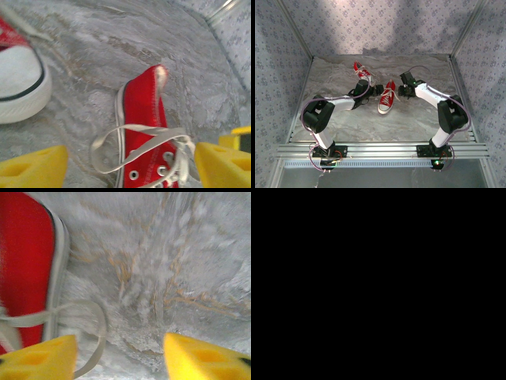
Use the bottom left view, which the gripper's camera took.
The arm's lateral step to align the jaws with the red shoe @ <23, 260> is 7.8 cm to the left.
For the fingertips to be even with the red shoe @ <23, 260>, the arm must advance 5.5 cm.
